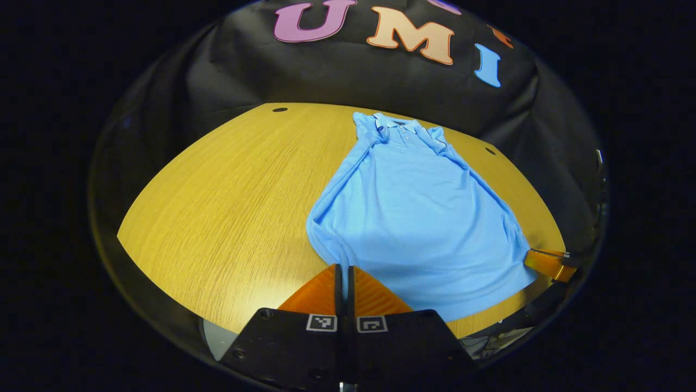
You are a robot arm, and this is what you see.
- Of the light blue short-sleeved polo shirt at <413, 218> and the spot at <423, 277>, which one is farther from the camera? Answer in a sentence.
- I think the light blue short-sleeved polo shirt at <413, 218>.
- Of the spot at <367, 304> and the spot at <352, 226>, which one is farther from the camera? Answer in a sentence.
- I think the spot at <352, 226>.
- Of the spot at <223, 257> and the spot at <374, 164>, which one is farther from the camera? Answer in a sentence.
- I think the spot at <374, 164>.
- Of the spot at <303, 207> and the spot at <254, 92>, which one is farther from the camera? Answer in a sentence.
- I think the spot at <254, 92>.
- Now find how far the light blue short-sleeved polo shirt at <413, 218> is from the spot at <352, 226>. Answer in a sentence.
- I'd say 8.1 cm.
- Work out how far the spot at <303, 207> is from the spot at <223, 257>. Tell me briefly.
- 11.9 cm
